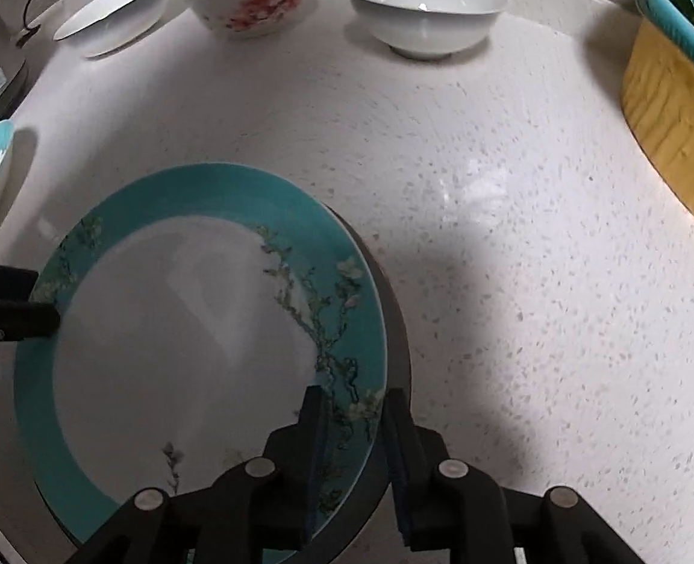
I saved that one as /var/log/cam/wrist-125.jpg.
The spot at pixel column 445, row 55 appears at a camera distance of 20 cm.
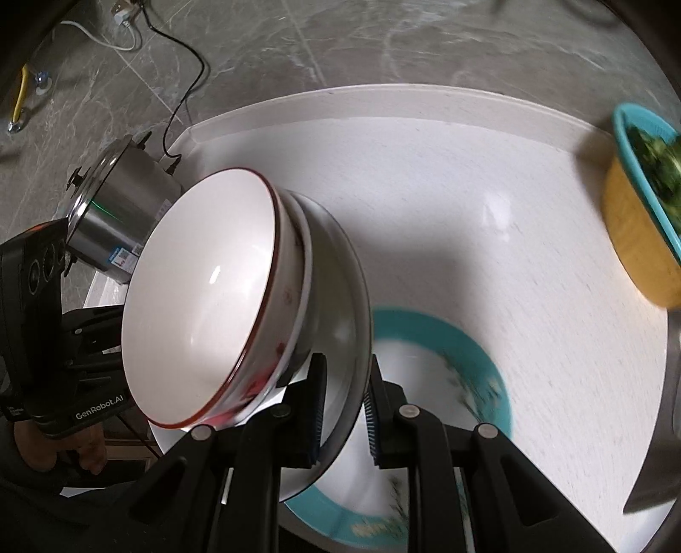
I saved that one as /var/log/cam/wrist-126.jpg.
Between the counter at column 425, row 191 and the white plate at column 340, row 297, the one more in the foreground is the white plate.
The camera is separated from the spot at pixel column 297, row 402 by 8 cm.
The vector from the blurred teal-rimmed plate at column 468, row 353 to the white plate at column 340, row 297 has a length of 13 cm.
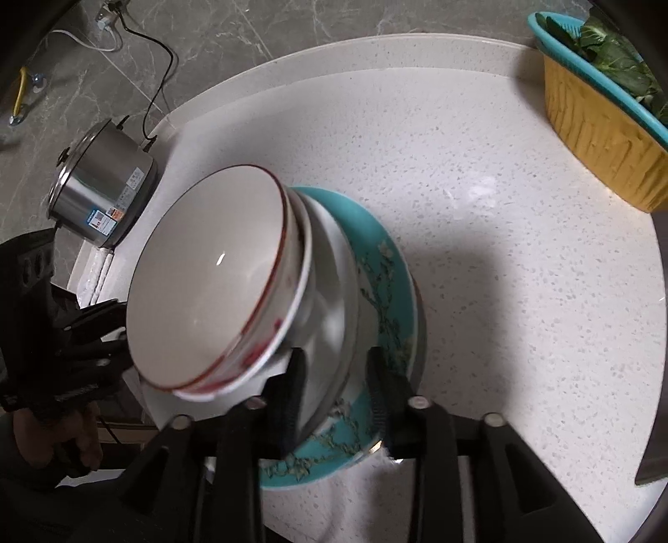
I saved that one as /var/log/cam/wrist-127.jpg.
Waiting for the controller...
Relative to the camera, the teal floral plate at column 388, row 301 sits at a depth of 12 cm.
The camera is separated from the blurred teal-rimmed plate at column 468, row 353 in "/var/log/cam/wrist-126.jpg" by 18 cm.
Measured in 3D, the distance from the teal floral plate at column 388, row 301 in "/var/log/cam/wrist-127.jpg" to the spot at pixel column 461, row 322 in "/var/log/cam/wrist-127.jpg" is 5 cm.
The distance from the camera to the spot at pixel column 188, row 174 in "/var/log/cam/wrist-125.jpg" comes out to 16 cm.
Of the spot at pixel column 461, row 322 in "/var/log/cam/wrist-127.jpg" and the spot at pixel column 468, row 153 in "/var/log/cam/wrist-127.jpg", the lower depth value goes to the spot at pixel column 461, row 322 in "/var/log/cam/wrist-127.jpg".
